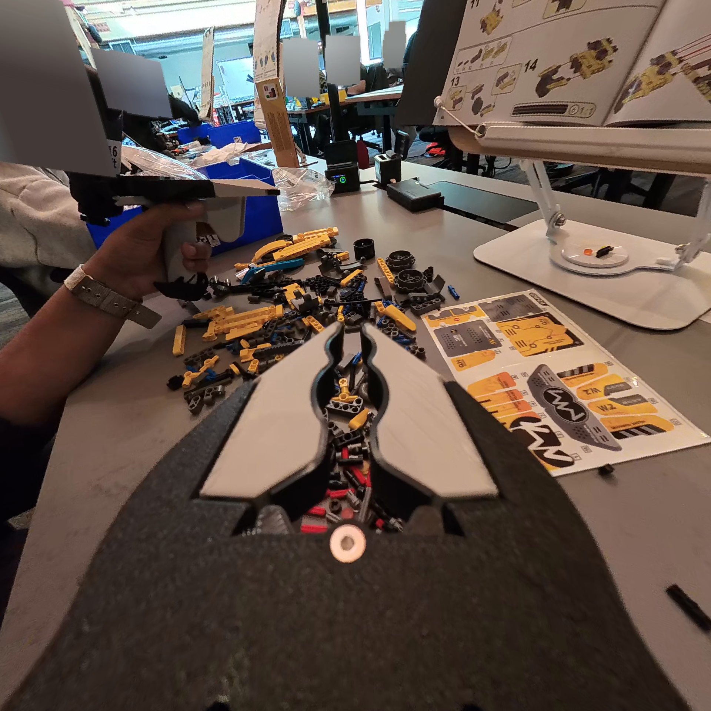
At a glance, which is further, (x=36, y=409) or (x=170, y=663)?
(x=36, y=409)

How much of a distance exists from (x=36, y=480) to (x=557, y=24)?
0.641m

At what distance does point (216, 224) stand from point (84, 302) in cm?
15.6

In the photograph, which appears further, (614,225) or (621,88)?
(614,225)

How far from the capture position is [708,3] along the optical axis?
0.553ft

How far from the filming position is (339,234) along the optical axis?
51.4 centimetres

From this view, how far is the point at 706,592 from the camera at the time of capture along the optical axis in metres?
0.139

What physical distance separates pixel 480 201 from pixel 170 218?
497mm

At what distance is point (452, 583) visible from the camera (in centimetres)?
4.7

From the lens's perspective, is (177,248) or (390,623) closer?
(390,623)

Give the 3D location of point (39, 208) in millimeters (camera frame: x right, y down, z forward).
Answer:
(-642, -298, 606)

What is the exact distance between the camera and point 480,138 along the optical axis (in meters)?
0.290

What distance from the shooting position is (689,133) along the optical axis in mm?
179

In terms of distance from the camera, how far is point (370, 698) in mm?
37

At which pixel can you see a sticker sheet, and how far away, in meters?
(558, 384), 0.233 meters

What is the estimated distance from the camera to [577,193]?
2.146 m

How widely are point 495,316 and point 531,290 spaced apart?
6.3 centimetres

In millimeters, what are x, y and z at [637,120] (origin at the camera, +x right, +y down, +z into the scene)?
(187, -156, 198)
